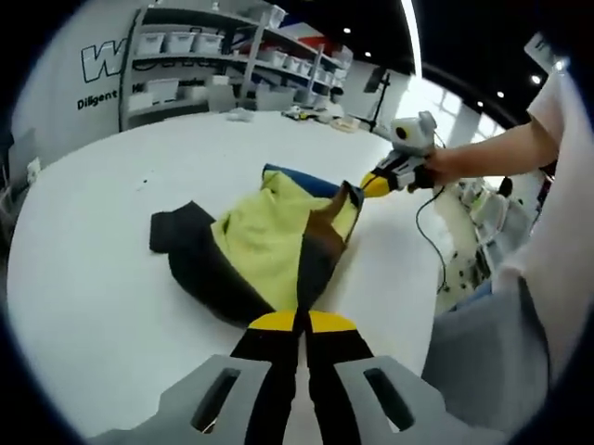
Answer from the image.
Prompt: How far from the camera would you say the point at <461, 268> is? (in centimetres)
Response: 179.5

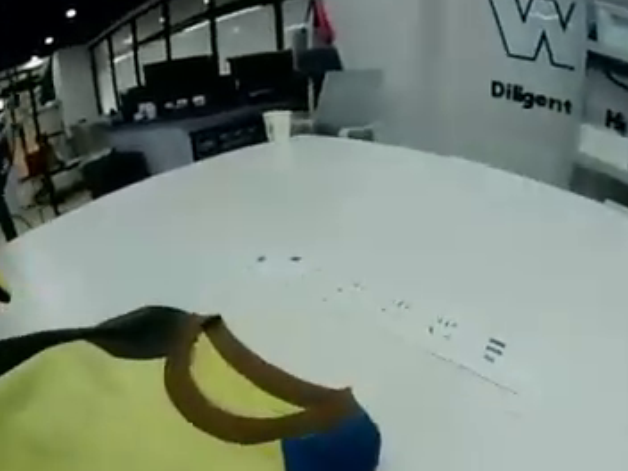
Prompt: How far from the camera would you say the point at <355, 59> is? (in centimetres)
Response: 233.2

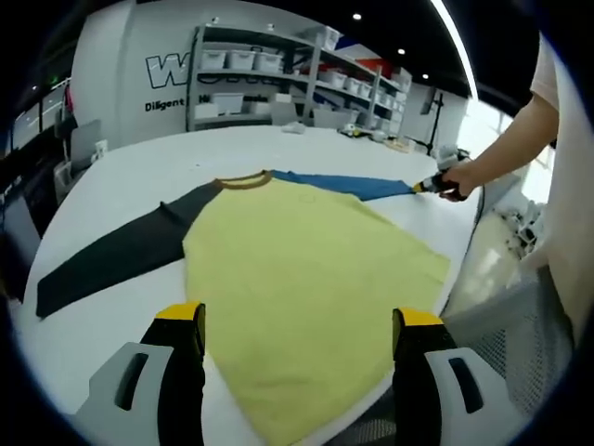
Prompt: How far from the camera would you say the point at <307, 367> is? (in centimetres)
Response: 14.2

